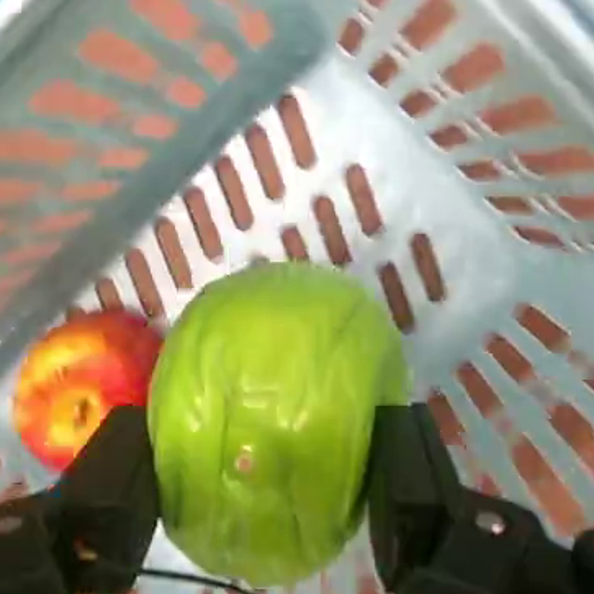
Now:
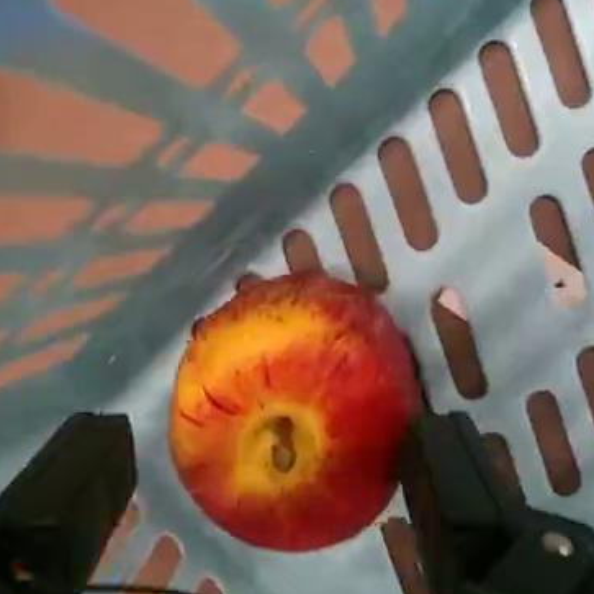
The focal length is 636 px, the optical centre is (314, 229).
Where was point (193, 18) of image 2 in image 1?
[30, 141]
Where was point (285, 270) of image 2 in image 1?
[97, 304]
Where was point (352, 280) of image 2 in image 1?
[140, 311]
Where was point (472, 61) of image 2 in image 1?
[210, 170]
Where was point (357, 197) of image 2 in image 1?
[142, 258]
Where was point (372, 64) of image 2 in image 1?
[136, 180]
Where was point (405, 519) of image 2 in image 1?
hidden
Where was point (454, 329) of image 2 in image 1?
hidden
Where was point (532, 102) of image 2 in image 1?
[249, 197]
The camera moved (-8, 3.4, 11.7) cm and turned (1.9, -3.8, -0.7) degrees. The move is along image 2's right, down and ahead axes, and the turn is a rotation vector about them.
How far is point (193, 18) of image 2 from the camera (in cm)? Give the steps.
Match in image 1: (30, 141)
Lens distortion: small
With the camera's turn undone = (30, 141) rotated by (-1.9, 3.8, 0.7) degrees = (81, 161)
Disparity in y = 161 - 18 = 143 px
Pixels from centre = 161 - 229 = -68 px
Depth = (focal length × move down - pixels from centre × move ahead) / disparity = (636 × 3.4 - (-68) × 11.7) / 143 = (2162.4 - (-795.6)) / 143 = 2958 / 143 = 20.7 cm
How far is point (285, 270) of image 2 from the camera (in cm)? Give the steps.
Match in image 1: (97, 304)
Lens distortion: small
With the camera's turn undone = (97, 304) rotated by (-1.9, 3.8, 0.7) degrees = (141, 321)
Disparity in x = 141 - 285 = -144 px
Pixels from centre = 141 - 314 = -173 px
Depth = (focal length × move right - pixels from centre × move ahead) / disparity = (636 × (-8) - (-173) × 11.7) / (-144) = (-5088 - (-2024.1)) / (-144) = -3063.9 / (-144) = 21.3 cm
